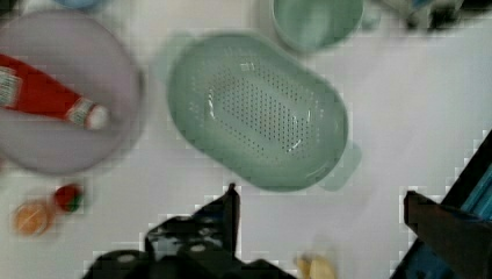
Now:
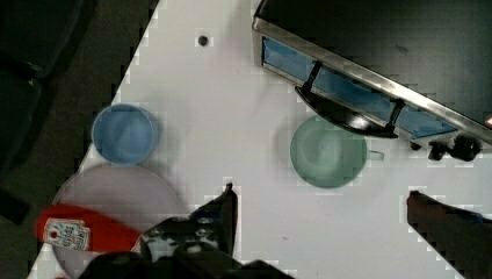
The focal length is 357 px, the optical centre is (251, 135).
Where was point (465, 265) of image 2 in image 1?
on the gripper
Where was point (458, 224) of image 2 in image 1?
on the gripper
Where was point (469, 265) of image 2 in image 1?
on the gripper
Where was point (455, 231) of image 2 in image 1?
on the gripper
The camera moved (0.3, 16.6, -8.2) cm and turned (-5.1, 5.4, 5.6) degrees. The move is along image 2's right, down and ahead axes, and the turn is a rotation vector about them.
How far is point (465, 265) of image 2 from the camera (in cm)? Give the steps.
Same point in image 1: it moves with the camera, so can't triangulate
Estimated depth ~ 12.7 cm
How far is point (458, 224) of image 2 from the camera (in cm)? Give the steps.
Same point in image 1: it moves with the camera, so can't triangulate
Estimated depth ~ 13.2 cm
